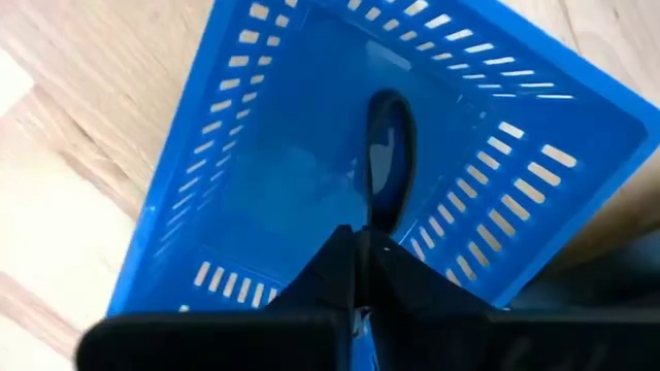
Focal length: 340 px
(1) Can you measure the surface at (30, 234) to the blue bin at (248, 186)?
Solution: About 114 mm, straight-line.
(2) Along the viewing direction, how far away is the surface at (30, 234)?
Solution: 164 mm, roughly.
(3) Depth-wise, the surface at (224, 272) or the surface at (140, 29): which comes first?
Solution: The surface at (140, 29), it seems.
(4) How far from the camera would you say the surface at (492, 125) is?
Solution: Depth: 137 mm.
(5) From where the camera is, is the surface at (568, 122) the more distant one compared to the surface at (262, 229)?
Solution: no
(6) distance from the surface at (568, 122) to the surface at (262, 229)?
Solution: Estimated: 127 mm.
(7) How far off is the blue bin at (248, 186) from whoever took this picture?
Solution: 151 mm.
